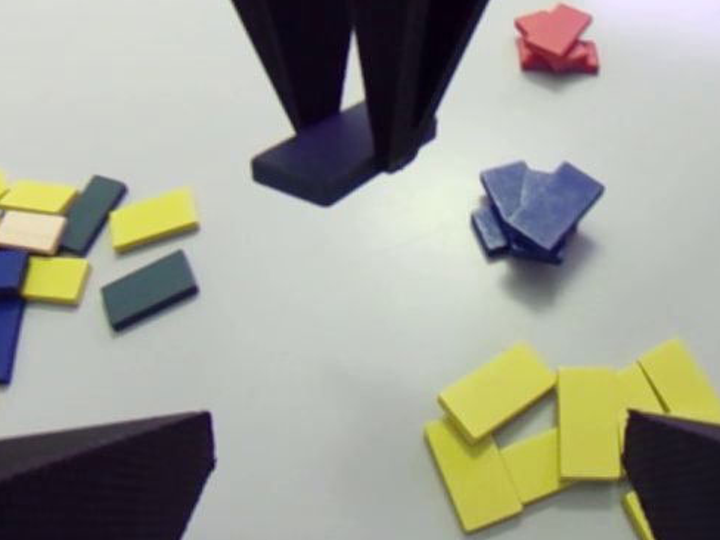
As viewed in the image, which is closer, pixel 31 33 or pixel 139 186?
pixel 139 186

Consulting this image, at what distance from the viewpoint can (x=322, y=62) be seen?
0.14m

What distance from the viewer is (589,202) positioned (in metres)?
0.26

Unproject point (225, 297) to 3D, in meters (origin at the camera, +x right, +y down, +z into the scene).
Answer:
(-0.057, 0.012, 0.278)

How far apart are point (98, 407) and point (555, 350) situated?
0.607 ft

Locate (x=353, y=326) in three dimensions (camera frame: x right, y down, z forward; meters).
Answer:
(-0.003, 0.022, 0.265)

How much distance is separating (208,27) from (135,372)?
220mm

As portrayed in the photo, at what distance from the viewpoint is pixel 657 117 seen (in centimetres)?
30.8

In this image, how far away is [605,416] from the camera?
0.732ft

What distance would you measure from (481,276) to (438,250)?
0.02 m

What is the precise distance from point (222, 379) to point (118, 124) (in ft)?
0.54

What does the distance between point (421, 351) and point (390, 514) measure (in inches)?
2.54

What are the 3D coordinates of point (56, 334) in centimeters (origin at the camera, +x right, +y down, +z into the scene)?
(-13.6, 2.9, 27.8)

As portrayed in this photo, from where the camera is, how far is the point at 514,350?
9.62 inches

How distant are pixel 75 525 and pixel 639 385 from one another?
214mm

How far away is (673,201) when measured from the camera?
281mm

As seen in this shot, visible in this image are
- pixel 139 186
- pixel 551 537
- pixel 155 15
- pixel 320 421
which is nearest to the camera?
pixel 551 537

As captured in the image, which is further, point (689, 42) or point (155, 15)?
point (155, 15)

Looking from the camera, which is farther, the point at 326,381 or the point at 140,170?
the point at 140,170

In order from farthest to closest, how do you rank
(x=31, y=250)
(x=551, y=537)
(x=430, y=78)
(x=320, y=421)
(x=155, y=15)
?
(x=155, y=15)
(x=31, y=250)
(x=320, y=421)
(x=551, y=537)
(x=430, y=78)

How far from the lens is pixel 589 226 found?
0.28 meters

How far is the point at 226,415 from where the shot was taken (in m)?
0.25

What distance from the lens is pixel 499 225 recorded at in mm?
275
